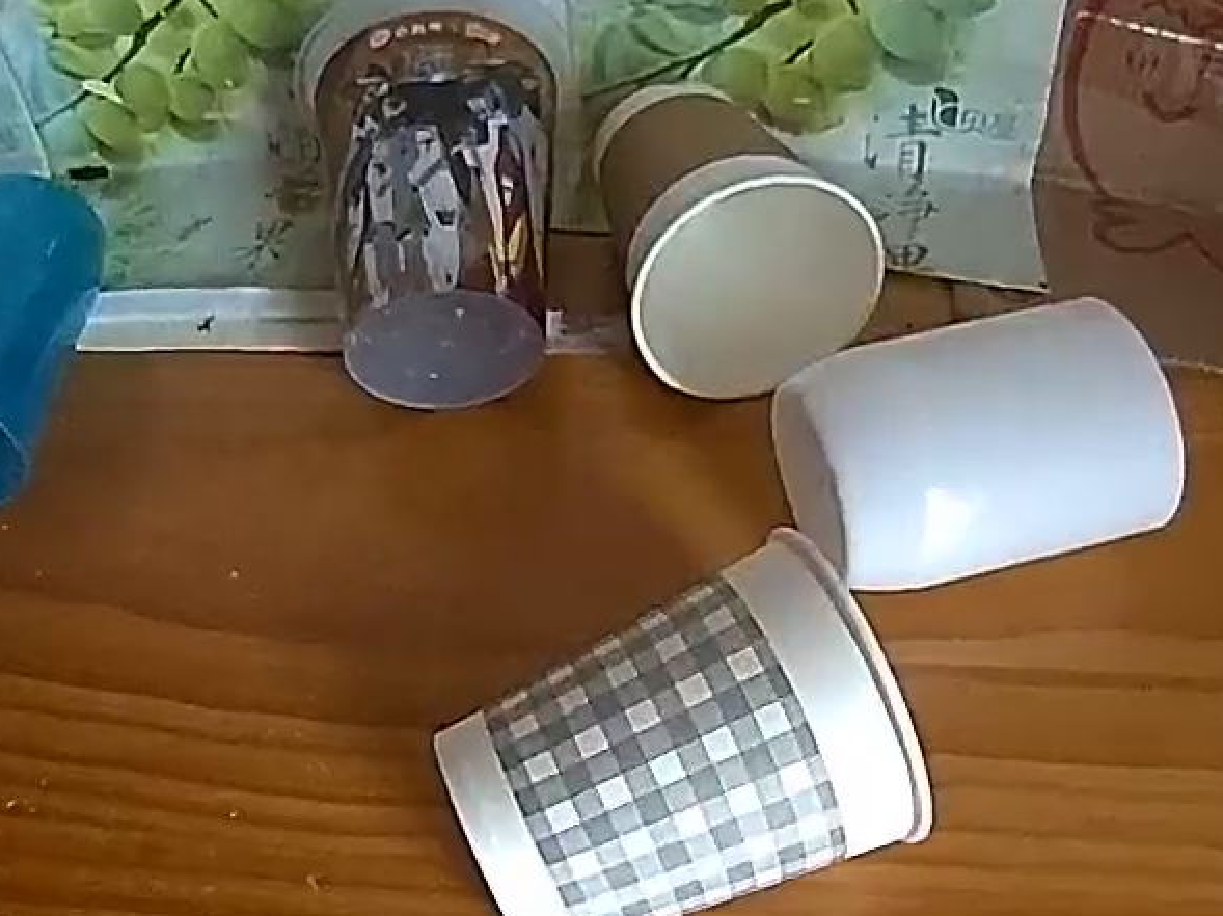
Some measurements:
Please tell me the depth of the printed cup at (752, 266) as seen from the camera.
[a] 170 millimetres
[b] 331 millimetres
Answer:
[b] 331 millimetres
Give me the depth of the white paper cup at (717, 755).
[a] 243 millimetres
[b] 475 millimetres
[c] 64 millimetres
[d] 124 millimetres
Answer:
[a] 243 millimetres
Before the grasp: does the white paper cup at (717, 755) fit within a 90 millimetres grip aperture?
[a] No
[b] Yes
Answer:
[b] Yes
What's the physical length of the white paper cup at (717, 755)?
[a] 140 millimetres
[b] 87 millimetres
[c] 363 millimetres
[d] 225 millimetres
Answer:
[b] 87 millimetres
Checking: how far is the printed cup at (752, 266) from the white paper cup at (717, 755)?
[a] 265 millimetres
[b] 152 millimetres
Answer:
[b] 152 millimetres
